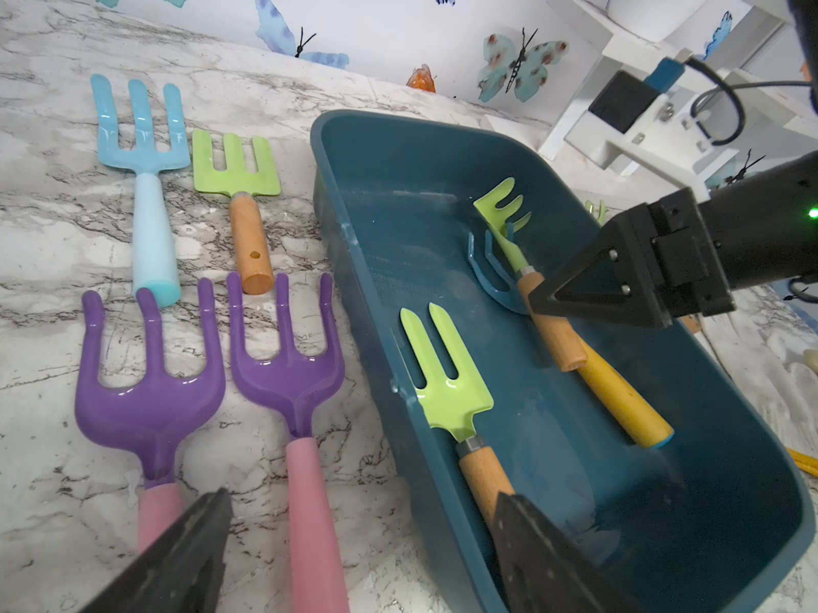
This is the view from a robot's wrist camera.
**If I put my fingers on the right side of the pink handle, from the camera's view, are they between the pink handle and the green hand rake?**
yes

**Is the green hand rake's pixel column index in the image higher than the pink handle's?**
yes

